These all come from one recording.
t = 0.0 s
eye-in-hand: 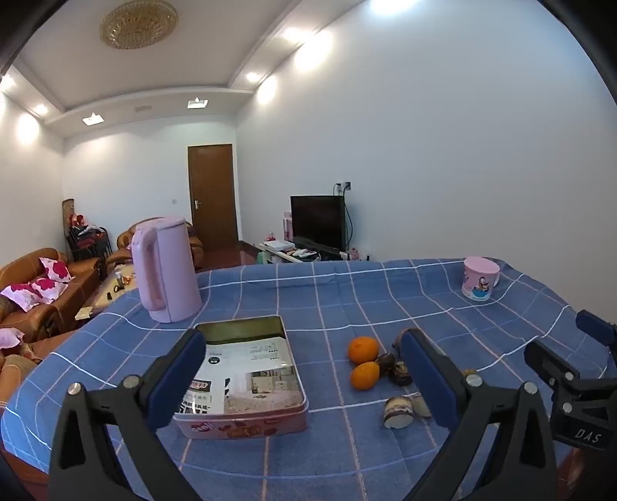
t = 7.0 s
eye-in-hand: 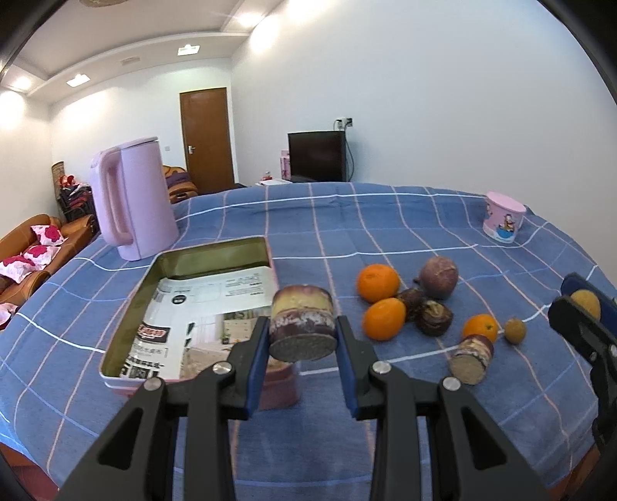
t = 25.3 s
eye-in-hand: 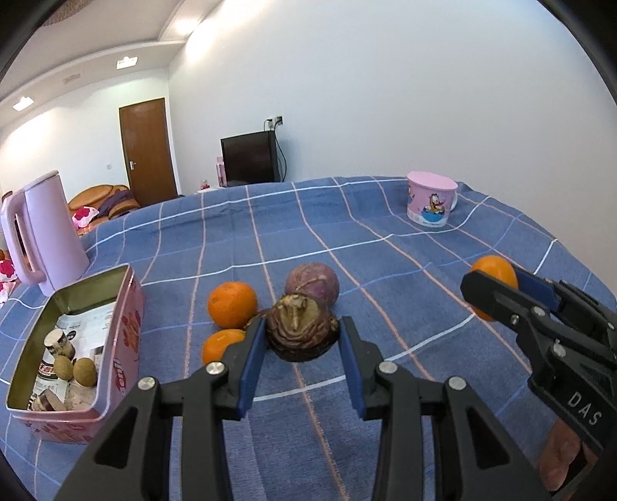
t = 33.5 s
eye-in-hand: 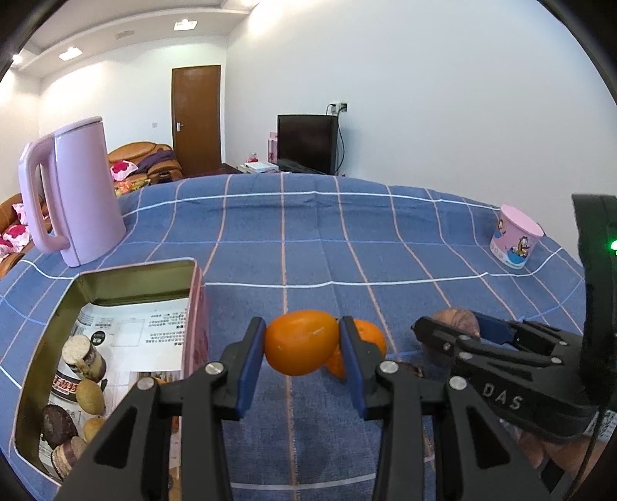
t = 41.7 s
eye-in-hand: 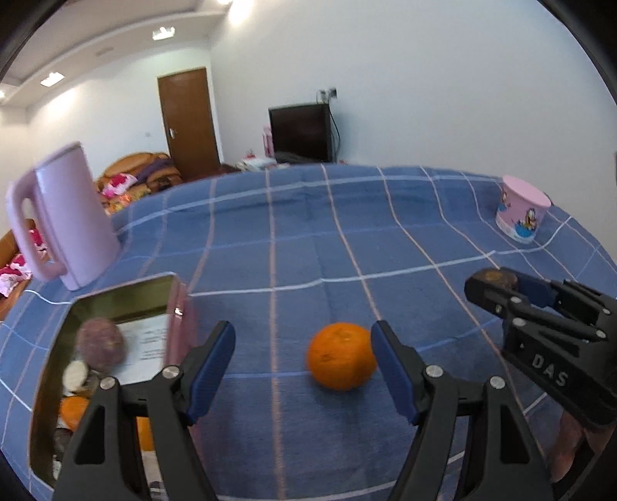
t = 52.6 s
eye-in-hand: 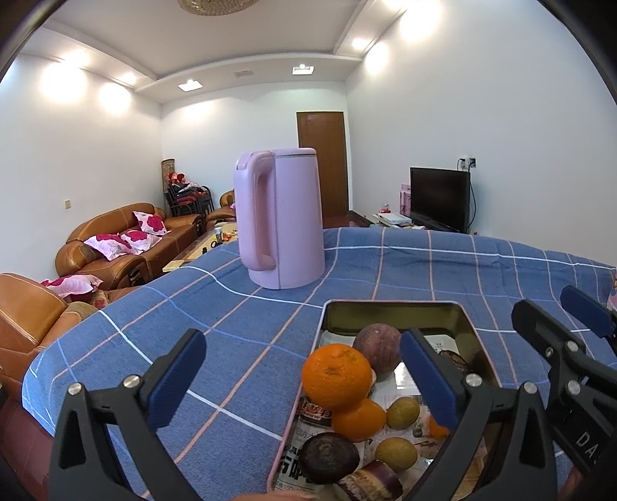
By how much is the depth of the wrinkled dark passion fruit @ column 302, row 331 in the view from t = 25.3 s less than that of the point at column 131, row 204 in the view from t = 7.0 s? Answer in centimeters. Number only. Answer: 20.7
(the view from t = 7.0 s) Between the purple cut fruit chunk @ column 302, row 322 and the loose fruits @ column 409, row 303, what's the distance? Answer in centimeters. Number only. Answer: 14.2
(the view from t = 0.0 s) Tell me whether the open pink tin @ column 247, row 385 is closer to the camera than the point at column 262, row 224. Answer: Yes
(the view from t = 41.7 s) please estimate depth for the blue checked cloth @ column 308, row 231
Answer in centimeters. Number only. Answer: 30.5
